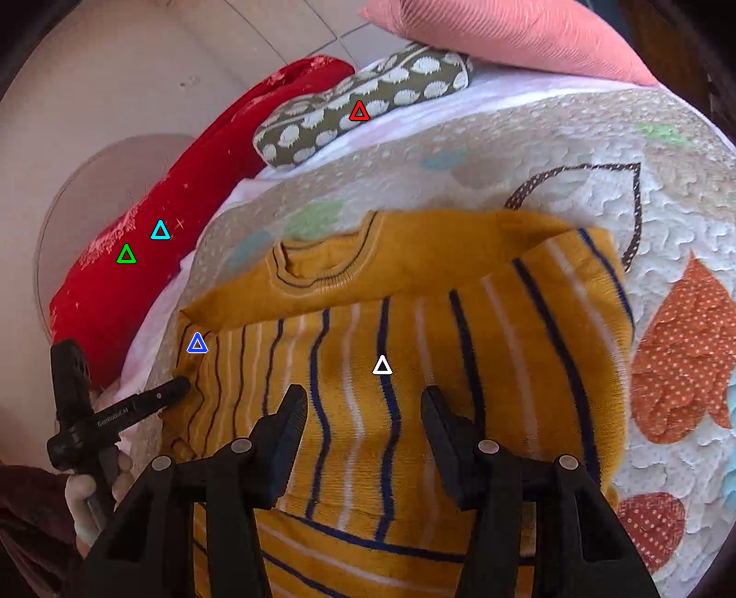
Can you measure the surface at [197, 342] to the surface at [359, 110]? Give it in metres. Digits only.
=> 0.412
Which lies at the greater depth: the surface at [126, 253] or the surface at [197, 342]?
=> surface at [126, 253]
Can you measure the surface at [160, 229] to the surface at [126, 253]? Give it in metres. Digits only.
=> 0.103
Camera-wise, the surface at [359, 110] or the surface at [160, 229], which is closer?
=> surface at [359, 110]
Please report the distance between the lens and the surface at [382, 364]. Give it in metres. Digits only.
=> 0.145
